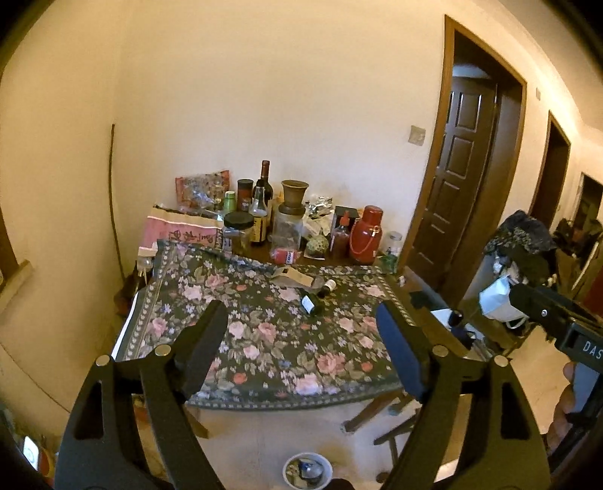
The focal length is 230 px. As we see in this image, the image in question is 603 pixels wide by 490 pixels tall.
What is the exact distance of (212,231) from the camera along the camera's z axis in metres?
0.713

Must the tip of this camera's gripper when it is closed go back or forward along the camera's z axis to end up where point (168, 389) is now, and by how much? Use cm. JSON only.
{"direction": "back", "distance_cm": 7.6}

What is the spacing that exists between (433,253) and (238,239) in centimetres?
184.4

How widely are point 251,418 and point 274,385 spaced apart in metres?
0.723

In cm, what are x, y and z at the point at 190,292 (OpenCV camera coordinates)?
(-28.8, 12.9, 54.4)

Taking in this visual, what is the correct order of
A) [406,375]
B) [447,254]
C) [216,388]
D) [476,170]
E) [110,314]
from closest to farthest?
[406,375] → [216,388] → [110,314] → [476,170] → [447,254]

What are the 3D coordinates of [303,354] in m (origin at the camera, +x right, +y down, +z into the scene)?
(0.004, 0.232, 0.444)

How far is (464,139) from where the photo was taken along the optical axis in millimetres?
1386

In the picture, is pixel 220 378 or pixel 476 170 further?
pixel 476 170

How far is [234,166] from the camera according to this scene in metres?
0.881

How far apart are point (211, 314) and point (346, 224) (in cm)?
69.1

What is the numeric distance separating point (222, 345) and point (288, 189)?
467 mm

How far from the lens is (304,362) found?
424mm

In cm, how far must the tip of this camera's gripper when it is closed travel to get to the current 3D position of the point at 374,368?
40.1

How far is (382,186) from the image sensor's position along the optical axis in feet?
3.346

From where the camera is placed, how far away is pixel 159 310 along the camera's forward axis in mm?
466

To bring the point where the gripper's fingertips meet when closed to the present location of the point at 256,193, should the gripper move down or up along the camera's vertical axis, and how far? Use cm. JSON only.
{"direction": "up", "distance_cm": 19.6}

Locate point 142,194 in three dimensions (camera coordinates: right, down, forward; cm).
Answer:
(-72.1, -21.8, 85.1)

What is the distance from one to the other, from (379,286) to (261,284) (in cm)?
35.5

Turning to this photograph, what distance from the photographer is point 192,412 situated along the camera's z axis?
0.768 metres

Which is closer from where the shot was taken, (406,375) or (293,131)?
(406,375)

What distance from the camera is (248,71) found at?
693mm

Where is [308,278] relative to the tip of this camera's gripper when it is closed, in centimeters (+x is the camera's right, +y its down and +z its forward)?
(1.9, 6.2, 49.9)

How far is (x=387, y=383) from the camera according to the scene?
41.5 cm

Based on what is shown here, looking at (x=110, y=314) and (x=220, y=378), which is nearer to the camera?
(x=220, y=378)

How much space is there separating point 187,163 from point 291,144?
44.1cm

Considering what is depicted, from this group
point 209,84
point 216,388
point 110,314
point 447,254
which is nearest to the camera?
point 216,388
